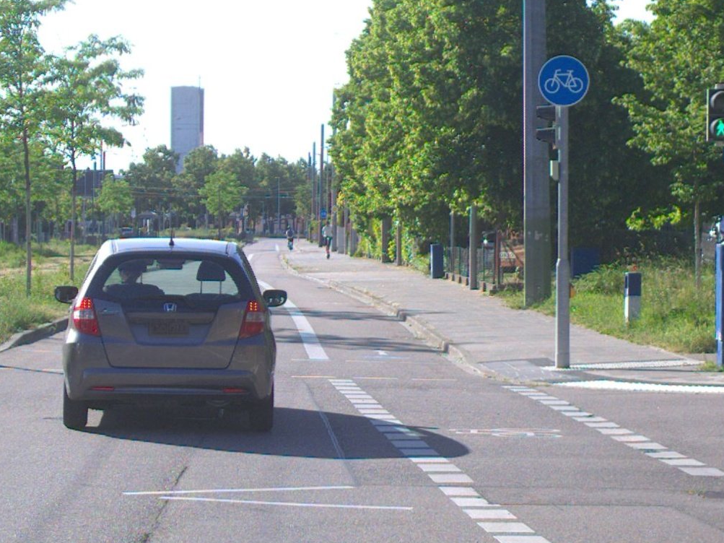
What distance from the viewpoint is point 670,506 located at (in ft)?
49.2

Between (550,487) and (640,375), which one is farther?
(640,375)

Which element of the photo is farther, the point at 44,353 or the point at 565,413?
the point at 44,353

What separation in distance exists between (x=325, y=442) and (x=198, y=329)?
1511 mm

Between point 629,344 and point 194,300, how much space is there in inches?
695

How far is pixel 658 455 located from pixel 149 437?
155 inches

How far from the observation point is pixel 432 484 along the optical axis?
16.0 metres

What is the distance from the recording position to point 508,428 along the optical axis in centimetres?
2061

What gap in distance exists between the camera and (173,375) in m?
18.3

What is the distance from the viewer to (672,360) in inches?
1221

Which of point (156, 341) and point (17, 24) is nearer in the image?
point (156, 341)

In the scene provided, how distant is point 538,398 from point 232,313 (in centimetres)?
745

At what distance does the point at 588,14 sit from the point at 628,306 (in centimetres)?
1269

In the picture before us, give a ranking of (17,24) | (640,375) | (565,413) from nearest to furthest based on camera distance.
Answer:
1. (565,413)
2. (640,375)
3. (17,24)

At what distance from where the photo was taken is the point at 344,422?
21.3m

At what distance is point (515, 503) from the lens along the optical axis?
1489 cm

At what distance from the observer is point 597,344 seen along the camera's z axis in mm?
35737

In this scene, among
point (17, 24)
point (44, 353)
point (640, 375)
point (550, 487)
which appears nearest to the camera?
point (550, 487)

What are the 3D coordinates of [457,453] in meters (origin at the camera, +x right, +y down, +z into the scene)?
(0.72, 1.36, 18.67)

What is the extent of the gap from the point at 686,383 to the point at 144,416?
31.4 ft

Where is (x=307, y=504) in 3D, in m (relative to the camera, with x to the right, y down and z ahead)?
(-0.32, 1.37, 14.65)

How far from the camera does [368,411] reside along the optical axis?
896 inches

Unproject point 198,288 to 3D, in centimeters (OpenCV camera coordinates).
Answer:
(-122, 13, 1848)
